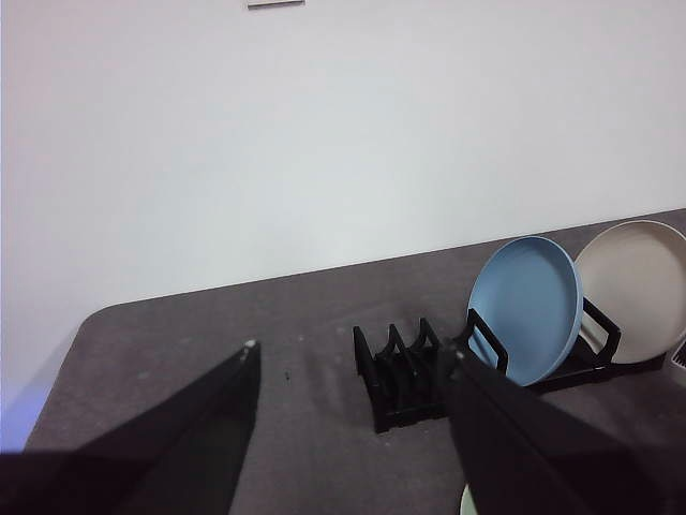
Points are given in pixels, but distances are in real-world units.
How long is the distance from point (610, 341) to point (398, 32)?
1.862 feet

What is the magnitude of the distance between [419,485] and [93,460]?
0.54 meters

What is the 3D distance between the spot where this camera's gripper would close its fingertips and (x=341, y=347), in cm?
63.6

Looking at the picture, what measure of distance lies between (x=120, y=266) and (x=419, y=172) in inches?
22.71

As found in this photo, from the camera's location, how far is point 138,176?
32.50 inches

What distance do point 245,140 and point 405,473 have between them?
578mm

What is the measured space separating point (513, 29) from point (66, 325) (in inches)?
37.61

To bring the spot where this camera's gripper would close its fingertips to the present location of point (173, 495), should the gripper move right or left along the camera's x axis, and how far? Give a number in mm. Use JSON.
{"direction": "left", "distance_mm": 30}

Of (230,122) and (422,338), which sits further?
(230,122)

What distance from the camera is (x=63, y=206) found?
0.82 m

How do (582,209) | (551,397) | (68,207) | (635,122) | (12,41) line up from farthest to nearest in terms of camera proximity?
(582,209)
(635,122)
(68,207)
(12,41)
(551,397)

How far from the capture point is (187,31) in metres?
0.75

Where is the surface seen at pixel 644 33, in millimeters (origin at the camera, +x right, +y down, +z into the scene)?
(521, -398, 864)

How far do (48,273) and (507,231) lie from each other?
87.7cm

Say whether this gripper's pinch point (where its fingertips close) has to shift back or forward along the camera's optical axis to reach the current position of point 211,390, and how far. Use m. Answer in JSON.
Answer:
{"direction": "back", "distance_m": 0.032}

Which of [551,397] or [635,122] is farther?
[635,122]

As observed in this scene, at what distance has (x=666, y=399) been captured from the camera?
615 millimetres

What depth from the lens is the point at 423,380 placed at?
655 mm

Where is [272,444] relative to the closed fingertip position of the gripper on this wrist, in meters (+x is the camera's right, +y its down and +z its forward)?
(-0.097, 0.205, 0.475)

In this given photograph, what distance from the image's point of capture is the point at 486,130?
0.90 meters

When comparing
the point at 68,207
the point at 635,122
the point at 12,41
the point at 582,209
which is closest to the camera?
the point at 12,41

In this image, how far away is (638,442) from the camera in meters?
0.57

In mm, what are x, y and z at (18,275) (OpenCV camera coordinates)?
(-581, 30, 855)

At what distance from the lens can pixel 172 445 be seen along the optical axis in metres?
0.08

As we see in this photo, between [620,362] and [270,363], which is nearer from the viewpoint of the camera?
[620,362]

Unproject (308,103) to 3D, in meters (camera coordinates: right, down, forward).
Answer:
(-0.073, -0.262, 0.824)

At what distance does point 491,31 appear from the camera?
821 millimetres
